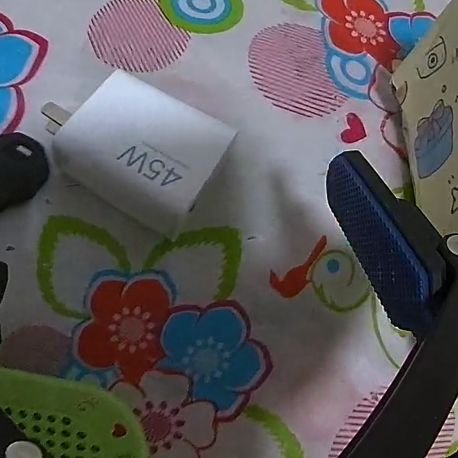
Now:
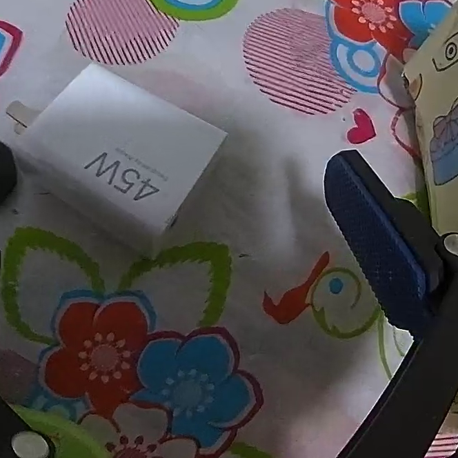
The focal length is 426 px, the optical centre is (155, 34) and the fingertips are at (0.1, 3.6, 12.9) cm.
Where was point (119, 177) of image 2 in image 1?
[147, 167]
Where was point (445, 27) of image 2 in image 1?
[428, 39]
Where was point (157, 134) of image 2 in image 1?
[177, 131]
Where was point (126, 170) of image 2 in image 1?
[153, 160]
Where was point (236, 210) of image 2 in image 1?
[244, 198]
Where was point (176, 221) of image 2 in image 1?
[195, 206]
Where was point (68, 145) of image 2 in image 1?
[100, 139]
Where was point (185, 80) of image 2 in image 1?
[197, 86]
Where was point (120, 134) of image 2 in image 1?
[145, 130]
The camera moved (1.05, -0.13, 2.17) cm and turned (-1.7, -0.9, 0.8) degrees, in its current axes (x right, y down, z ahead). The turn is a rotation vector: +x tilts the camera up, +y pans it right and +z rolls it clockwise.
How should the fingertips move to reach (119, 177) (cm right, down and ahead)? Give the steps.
In image 1: (147, 167)
Lens distortion: small
Without the rotation = (147, 167) rotated by (1.7, 0.9, -0.8) degrees = (155, 153)
Shift in x = 155 − 119 = 36 px
Pixels from centre = 155 − 155 = 0 px
Depth = (focal length × move right − pixels from centre × move ahead) / shift = (426 × 1.05 − 0 × 2.17) / 36 = (447.3 − 0) / 36 = 447.3 / 36 = 12.4 cm
Right of the camera = (x − centre x) × depth / focal length = (119 − 155) × 12.4 / 426 = -1.0 cm
Down from the camera = (y − centre y) × depth / focal length = (177 − 34) × 12.4 / 426 = 4.2 cm
From the fingertips = (right, down, depth) − fingertips = (-1.0, 4.2, 12.4) − (0.1, 3.6, 12.9) = (-1.1, 0.6, -0.5) cm
Is that point where the fingertips would close? yes
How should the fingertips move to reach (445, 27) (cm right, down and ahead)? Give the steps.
In image 1: (428, 39)
Lens distortion: too large to triangulate
Estimated depth ≈ 13.8 cm
Right of the camera ≈ 11.4 cm
Down from the camera ≈ -0.3 cm
From the fingertips = (right, down, depth) − fingertips = (11.4, -0.3, 13.8) − (0.1, 3.6, 12.9) = (11.3, -3.9, 0.9) cm
Is that point where the fingertips would close? no
